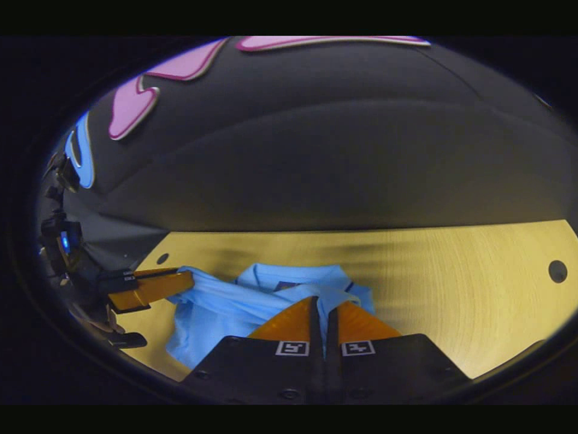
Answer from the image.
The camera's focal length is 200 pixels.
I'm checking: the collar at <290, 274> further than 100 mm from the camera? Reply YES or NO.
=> YES.
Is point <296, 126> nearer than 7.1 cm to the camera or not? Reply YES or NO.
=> NO.
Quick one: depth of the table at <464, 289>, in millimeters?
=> 151
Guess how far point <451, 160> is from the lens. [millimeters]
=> 143
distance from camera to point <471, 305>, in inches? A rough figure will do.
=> 5
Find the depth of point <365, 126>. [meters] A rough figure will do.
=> 0.15
